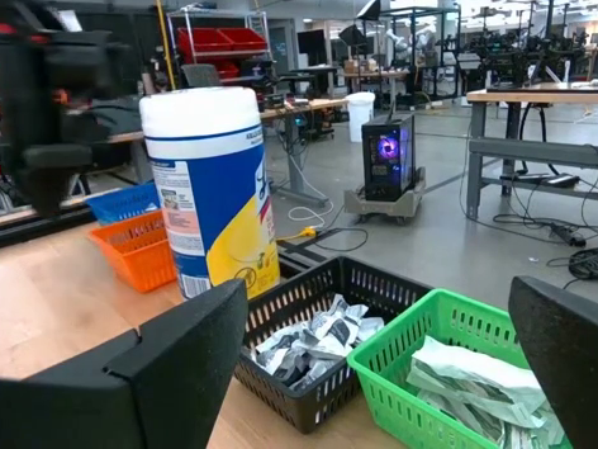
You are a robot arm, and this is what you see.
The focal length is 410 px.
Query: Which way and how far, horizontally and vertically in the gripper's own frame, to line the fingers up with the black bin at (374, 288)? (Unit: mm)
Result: 21 to the right and 133 down
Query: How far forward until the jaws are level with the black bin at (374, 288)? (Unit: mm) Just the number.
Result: 236
